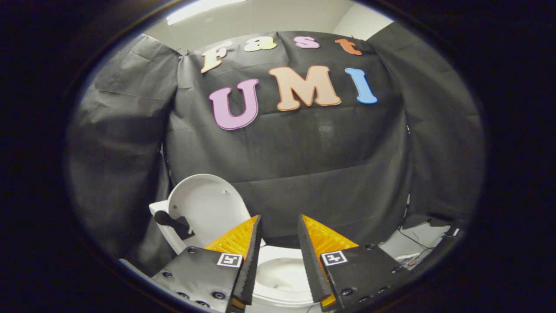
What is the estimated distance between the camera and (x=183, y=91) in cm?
65.3

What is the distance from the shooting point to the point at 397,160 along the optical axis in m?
0.66

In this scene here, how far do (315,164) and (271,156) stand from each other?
0.718 ft

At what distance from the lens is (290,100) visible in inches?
25.46

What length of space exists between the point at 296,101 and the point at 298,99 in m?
0.02

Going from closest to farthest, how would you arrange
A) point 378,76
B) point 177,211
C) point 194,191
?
1. point 177,211
2. point 194,191
3. point 378,76

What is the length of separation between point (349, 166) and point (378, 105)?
1.534 feet

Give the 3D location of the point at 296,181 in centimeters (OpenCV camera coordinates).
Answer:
(7.6, 10.7, 70.2)

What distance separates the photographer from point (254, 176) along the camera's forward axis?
707mm

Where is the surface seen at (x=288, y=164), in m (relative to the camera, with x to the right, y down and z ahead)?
(0.038, 0.015, 0.697)

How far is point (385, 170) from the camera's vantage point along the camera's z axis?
2.220 feet

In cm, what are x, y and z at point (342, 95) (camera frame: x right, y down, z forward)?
(33.3, -41.4, 63.8)

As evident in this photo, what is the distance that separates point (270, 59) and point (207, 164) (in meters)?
0.79

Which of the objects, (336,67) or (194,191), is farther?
(336,67)

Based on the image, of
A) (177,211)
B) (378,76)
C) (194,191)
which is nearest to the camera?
(177,211)

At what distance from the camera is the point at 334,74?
2.047 ft

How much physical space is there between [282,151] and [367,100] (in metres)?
0.60

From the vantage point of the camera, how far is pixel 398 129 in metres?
0.65

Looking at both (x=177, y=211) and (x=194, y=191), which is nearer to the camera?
(x=177, y=211)

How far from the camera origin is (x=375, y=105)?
0.64 metres

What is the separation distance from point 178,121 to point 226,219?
712 millimetres

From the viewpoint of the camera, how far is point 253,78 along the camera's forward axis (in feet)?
2.12
